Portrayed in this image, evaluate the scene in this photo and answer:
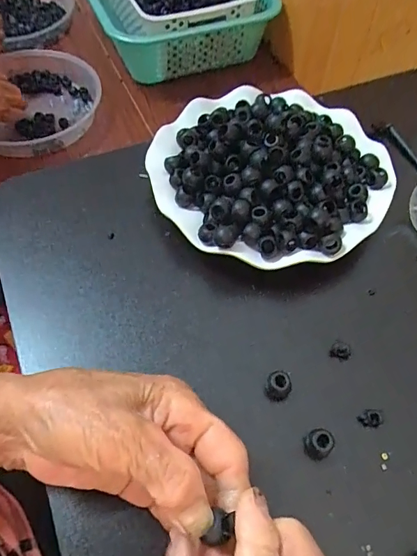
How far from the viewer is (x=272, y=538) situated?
17.9 centimetres

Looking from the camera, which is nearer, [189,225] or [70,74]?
[189,225]

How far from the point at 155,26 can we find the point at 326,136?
18.29 inches

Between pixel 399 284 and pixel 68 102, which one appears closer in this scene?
pixel 399 284

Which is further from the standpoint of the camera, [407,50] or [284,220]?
[407,50]

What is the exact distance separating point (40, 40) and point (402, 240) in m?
0.780

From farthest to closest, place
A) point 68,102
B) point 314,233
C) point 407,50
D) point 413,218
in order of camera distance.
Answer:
1. point 68,102
2. point 407,50
3. point 413,218
4. point 314,233

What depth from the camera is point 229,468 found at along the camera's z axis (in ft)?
0.685

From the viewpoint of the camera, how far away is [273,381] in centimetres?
26.7

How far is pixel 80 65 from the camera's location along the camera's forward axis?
2.406ft

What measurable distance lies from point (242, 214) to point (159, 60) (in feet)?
1.606

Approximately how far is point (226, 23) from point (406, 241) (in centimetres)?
50.9

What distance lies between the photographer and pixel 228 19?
0.667 meters

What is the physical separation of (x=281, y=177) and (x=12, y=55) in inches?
25.34

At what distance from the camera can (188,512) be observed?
18.7 cm

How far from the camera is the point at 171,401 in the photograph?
214 millimetres

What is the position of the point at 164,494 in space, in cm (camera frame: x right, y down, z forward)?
(-1.8, 8.9, 18.1)

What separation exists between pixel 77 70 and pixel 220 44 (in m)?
0.241

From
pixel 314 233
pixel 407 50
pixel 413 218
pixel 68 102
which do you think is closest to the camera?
pixel 314 233

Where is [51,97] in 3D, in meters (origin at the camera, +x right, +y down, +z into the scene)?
(-0.269, -0.311, 0.756)

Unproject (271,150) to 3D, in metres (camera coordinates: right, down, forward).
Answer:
(0.045, -0.091, 0.314)

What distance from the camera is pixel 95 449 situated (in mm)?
184

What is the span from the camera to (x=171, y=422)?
21.2cm
